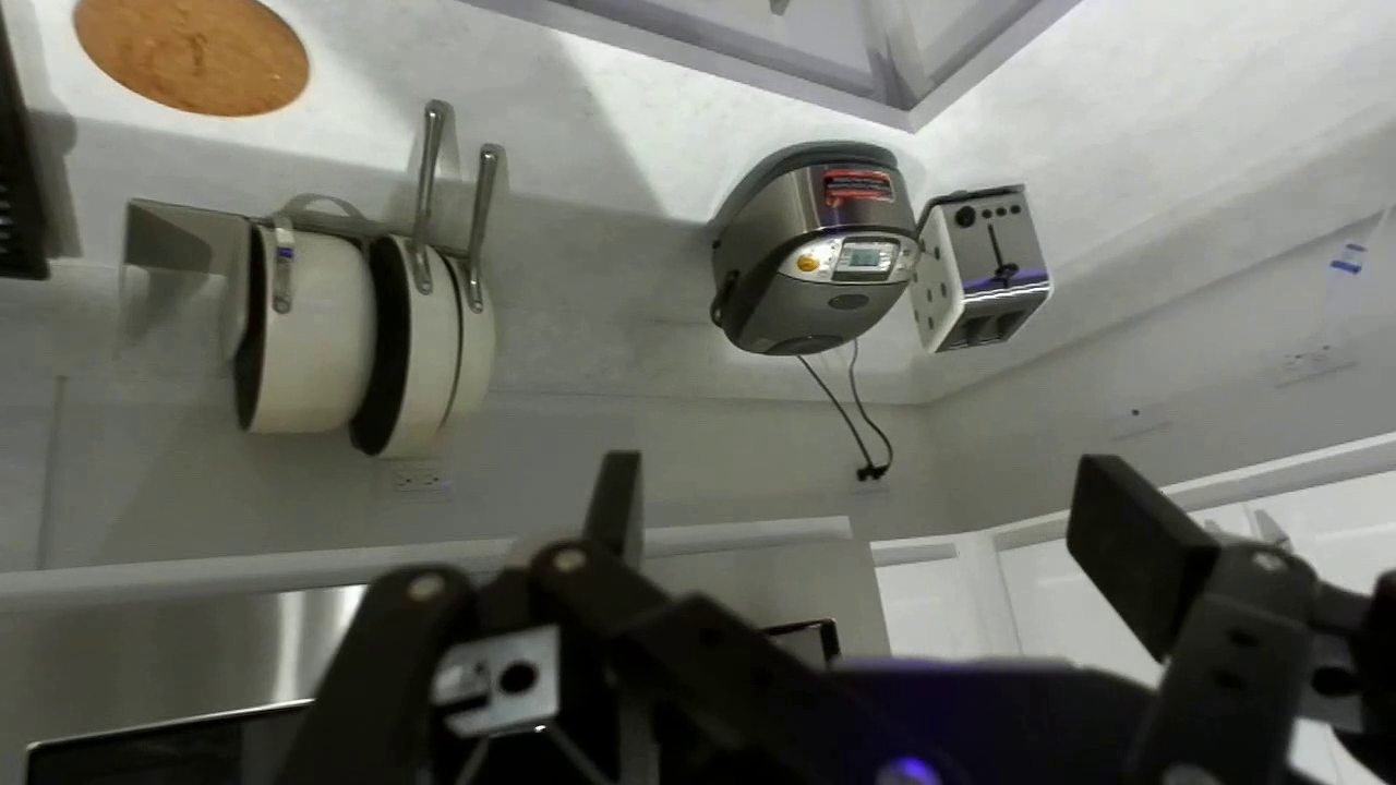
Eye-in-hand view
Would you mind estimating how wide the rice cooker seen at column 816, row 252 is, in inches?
11.6 in
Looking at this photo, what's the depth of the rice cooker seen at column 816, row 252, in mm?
994 mm
